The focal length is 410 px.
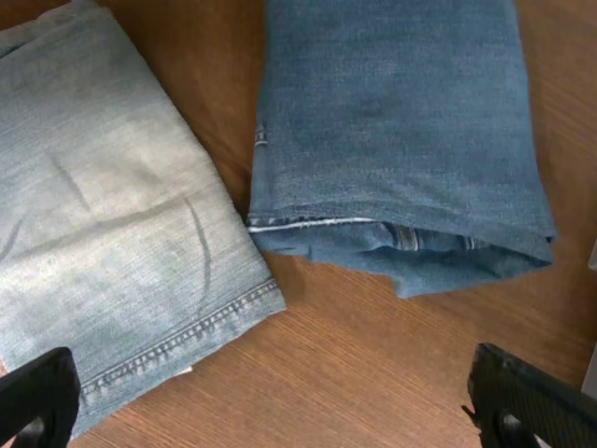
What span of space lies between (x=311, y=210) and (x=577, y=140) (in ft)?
0.79

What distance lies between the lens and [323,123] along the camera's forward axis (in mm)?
249

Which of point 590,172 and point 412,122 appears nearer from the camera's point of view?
point 412,122

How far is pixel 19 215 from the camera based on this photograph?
0.23 meters

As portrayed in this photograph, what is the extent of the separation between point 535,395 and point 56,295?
0.24 m

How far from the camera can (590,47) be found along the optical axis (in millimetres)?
347

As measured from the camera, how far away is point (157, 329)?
0.24 metres

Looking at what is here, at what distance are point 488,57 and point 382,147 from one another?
102 mm

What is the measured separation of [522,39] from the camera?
343 mm

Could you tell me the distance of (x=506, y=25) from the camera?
281mm

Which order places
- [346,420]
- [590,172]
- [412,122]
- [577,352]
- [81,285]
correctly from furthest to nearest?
[590,172] → [577,352] → [346,420] → [412,122] → [81,285]

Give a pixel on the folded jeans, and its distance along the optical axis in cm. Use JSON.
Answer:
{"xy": [394, 125], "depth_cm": 25.3}

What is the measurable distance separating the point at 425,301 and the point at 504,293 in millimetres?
60

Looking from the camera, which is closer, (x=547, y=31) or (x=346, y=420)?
(x=346, y=420)

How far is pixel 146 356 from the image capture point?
0.767 feet

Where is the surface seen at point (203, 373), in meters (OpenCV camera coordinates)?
(-0.066, 0.103, 0.273)

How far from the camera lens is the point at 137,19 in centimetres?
31.3

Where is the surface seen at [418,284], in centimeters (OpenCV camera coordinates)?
(7.9, 4.0, 27.3)
